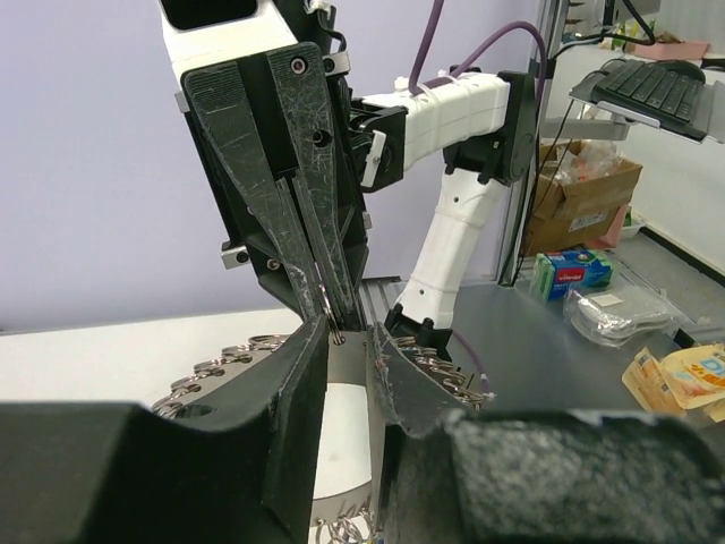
Operator: In this image, which is closer: the spot at (716, 192) or the spot at (466, 195)?
Robot: The spot at (466, 195).
Operator: which one is more distant the spot at (287, 115) or the spot at (295, 487)
Robot: The spot at (287, 115).
Operator: Order the spot at (266, 37) and the spot at (580, 252) by distance to the camera: which is closest?
Robot: The spot at (266, 37).
Operator: Could you work out the distance between the spot at (266, 37) and the spot at (580, 252)?
Robot: 796 mm.
Operator: What's the straight distance from the spot at (287, 115) over to the spot at (466, 195)?
Robot: 380 mm.
Operator: Give me the depth of the spot at (574, 363).
Robot: 709 mm.
Operator: What is the Euclidean distance between the spot at (295, 487) and the spot at (716, 192)?
Robot: 2604 mm.
